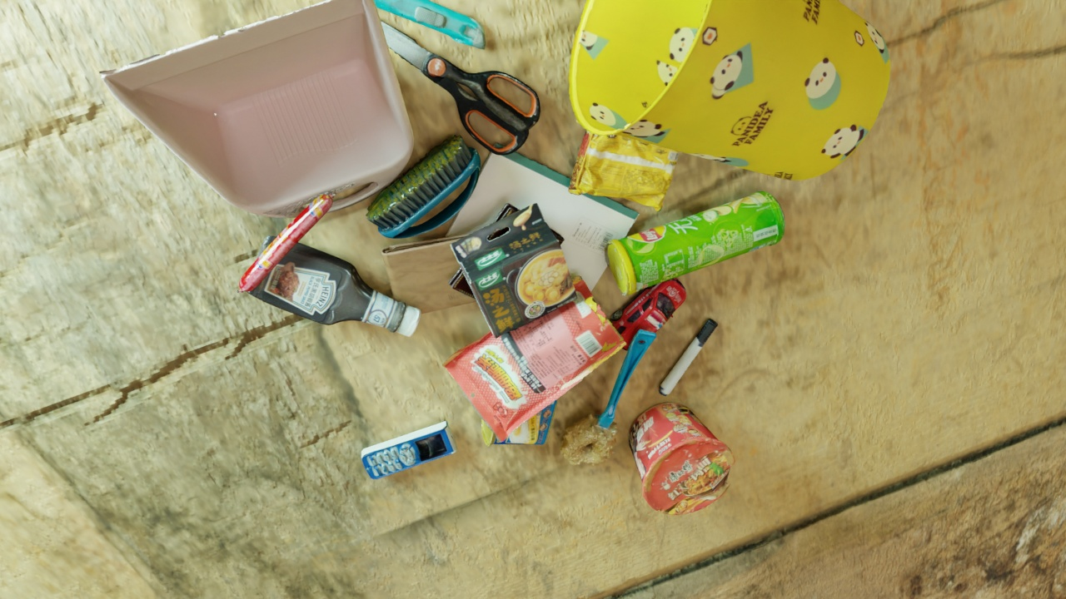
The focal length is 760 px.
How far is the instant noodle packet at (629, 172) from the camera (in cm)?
90.0
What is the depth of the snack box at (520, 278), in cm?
89.4
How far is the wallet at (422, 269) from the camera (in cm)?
92.0
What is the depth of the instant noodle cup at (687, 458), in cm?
110.3
